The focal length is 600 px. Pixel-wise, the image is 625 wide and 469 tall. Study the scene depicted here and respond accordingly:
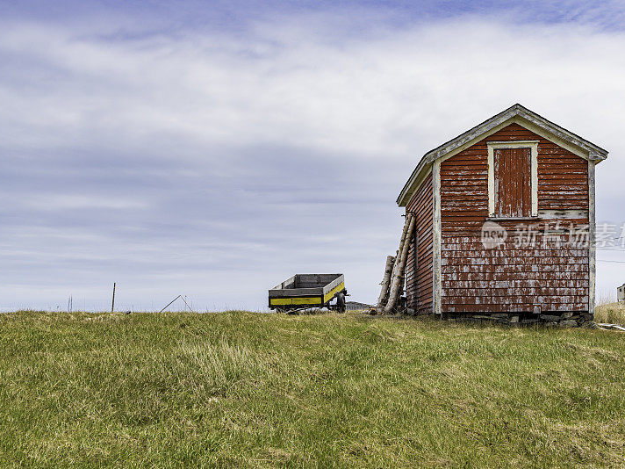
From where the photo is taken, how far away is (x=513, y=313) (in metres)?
19.0

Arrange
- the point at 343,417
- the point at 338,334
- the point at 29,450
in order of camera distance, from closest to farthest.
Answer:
the point at 29,450 → the point at 343,417 → the point at 338,334

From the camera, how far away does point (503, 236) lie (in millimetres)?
18848

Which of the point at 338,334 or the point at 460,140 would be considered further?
the point at 460,140

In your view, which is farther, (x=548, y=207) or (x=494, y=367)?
(x=548, y=207)

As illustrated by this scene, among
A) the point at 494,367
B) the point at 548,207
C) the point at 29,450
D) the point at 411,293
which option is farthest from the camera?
the point at 411,293

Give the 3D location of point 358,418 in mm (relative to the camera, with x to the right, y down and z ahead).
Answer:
(632, 2516, 8200)

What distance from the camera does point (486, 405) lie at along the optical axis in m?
8.71

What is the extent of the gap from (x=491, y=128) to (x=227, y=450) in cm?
1495

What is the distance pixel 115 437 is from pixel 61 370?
3.74 m

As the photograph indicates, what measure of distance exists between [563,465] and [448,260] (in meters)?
12.5

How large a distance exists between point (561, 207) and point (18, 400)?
16.1 metres

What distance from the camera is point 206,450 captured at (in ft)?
23.1

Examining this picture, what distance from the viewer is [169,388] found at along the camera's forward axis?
381 inches

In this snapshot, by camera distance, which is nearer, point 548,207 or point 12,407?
point 12,407

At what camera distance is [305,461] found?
6.70 meters

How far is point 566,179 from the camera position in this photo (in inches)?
743

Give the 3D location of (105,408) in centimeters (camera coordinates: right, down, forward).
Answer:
(-298, 252, 874)

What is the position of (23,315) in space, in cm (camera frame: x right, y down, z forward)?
(-837, 235, 1755)

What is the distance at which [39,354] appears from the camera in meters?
12.1

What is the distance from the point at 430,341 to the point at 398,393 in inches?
191

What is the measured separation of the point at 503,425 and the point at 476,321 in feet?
36.3

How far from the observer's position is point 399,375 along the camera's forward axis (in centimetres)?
1058
